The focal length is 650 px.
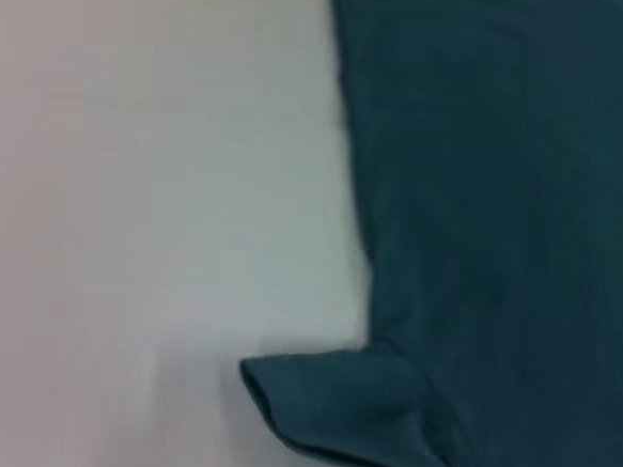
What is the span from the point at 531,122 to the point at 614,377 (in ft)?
0.591

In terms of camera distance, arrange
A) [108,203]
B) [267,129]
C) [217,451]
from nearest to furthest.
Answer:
[217,451]
[108,203]
[267,129]

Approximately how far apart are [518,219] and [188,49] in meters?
0.222

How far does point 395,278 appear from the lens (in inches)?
13.29

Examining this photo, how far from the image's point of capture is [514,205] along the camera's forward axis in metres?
0.390

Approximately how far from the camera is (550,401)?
321mm

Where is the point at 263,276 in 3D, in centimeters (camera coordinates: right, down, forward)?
(-2.4, 2.1, 32.1)

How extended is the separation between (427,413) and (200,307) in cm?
11.6

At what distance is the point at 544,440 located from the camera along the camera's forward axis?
0.308 m

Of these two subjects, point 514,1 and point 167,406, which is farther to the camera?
point 514,1

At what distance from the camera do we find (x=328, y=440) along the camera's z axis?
0.279 m

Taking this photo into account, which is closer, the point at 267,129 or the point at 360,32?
the point at 267,129

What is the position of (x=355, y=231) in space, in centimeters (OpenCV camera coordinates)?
(2.4, -0.1, 35.1)

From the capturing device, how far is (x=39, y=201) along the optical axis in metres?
0.312

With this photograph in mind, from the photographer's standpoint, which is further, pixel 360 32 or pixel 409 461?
pixel 360 32

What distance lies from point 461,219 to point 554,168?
0.091 m

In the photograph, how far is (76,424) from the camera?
0.857 ft

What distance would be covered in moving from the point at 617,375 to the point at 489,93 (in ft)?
0.664

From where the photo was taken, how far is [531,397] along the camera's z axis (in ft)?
1.047

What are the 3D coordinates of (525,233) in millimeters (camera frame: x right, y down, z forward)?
(124, 0, 380)

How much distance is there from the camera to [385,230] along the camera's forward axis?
0.354 meters

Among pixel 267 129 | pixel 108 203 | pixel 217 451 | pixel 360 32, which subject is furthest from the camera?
pixel 360 32

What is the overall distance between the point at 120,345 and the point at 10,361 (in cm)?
4.3
